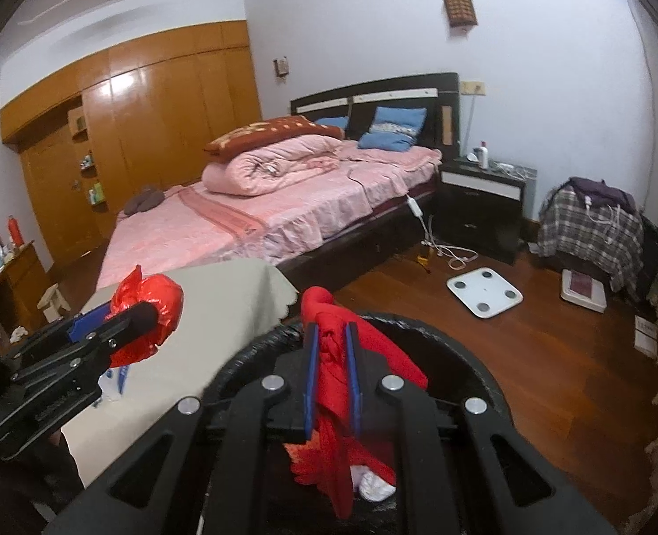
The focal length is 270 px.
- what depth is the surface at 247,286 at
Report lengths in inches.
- 20.3 in
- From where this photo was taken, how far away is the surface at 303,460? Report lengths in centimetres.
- 28.5 cm
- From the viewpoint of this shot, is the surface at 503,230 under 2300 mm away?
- yes
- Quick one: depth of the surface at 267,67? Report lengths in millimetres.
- 2641 mm
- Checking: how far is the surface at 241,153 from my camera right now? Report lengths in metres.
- 1.164 m
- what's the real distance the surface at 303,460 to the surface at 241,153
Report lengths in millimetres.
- 1245 mm
